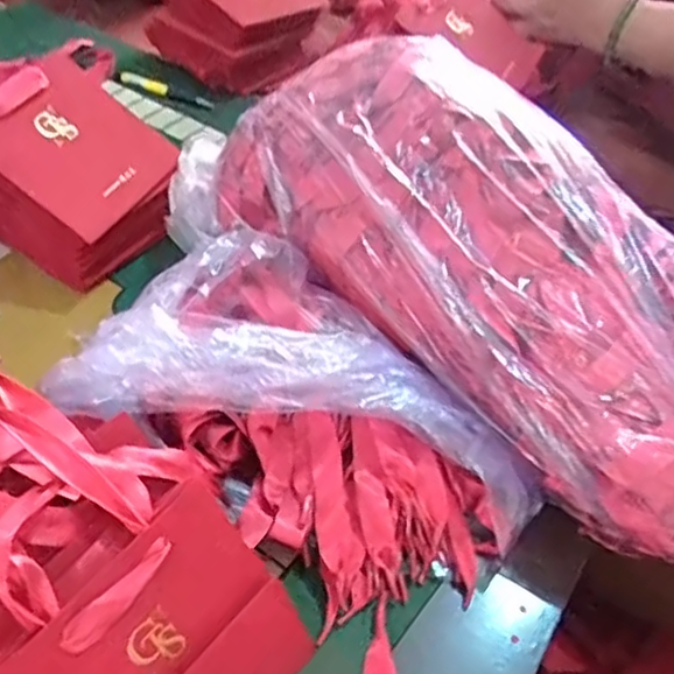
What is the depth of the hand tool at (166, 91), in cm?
83.2
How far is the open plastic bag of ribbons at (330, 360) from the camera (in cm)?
48.2
